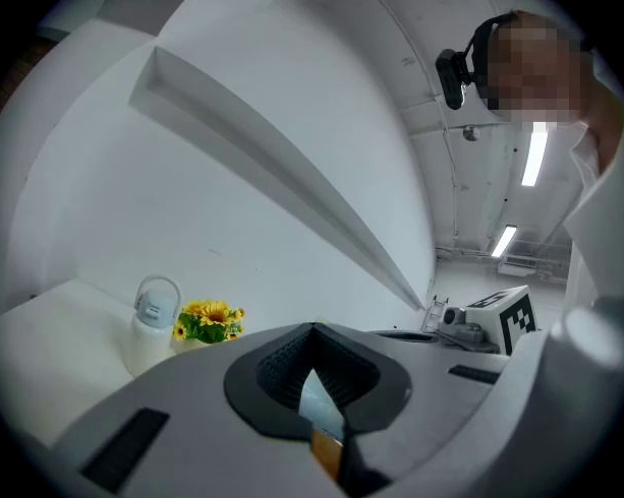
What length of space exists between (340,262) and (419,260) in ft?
5.67

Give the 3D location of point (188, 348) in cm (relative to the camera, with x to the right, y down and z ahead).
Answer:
(-29.9, 24.1, 27.4)

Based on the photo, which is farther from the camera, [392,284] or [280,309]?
[392,284]

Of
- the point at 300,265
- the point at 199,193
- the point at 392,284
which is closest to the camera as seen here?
the point at 199,193

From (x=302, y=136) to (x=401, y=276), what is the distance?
5.183 feet

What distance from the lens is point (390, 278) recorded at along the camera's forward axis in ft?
5.20

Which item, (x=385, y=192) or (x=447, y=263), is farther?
(x=447, y=263)

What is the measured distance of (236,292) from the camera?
54.6 centimetres

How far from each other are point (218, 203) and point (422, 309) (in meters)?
4.57

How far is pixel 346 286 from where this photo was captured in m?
1.02

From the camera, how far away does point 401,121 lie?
1.30 m

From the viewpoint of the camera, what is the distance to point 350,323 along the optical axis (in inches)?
44.02

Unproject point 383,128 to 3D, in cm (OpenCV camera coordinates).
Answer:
(54.5, -92.6, 94.2)

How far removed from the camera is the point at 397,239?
118.6 centimetres

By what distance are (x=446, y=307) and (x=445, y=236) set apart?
1942mm

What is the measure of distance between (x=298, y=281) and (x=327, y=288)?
0.22 meters

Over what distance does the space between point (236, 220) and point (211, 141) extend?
0.30 meters

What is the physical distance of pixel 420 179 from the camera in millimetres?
1828

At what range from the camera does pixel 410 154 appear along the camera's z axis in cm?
146.5

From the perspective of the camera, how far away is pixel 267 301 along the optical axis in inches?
25.07

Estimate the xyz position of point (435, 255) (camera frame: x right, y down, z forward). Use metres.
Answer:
(3.383, 0.177, 3.579)

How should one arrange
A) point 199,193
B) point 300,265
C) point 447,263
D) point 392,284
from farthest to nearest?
point 447,263
point 392,284
point 300,265
point 199,193

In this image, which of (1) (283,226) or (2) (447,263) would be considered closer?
(1) (283,226)
